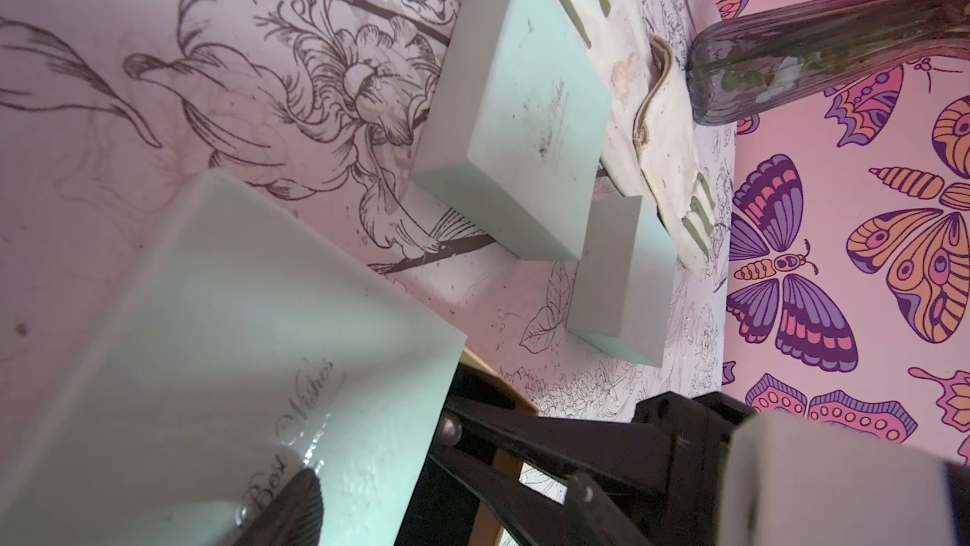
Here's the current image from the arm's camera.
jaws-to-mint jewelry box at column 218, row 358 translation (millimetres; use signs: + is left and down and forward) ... [49, -37, 3]
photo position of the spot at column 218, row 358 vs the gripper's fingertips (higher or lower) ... higher
